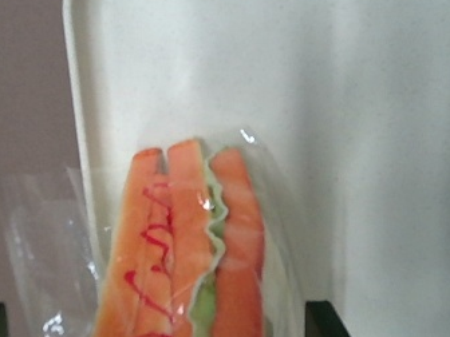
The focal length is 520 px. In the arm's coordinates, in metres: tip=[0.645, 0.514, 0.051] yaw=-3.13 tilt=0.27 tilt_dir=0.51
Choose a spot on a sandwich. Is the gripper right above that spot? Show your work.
Sandwich: at (181, 304)
Going straight down, the gripper lands at: (160, 307)
Error right in the picture ≈ 0.011 m
Error up in the picture ≈ 0.011 m
Picture right, in the arm's axes = (cos(yaw), sin(yaw)) = (cos(-3.13), sin(-3.13)) = (-1.000, -0.012)
Picture up, in the arm's axes = (-sin(yaw), cos(yaw)) = (0.012, -1.000)
Move = error right × picture right + error up × picture up = 0.011 × (-1.000, -0.012) + 0.011 × (0.012, -1.000) = (-0.011, -0.011) m
New position = tip + move = (0.645, 0.514) + (-0.011, -0.011) = (0.634, 0.503) m
Length of the move = √((-0.011)² + (-0.011)²) = 0.016 m
Lined up (within 0.02 m)? 0.016 < 0.02, so yes
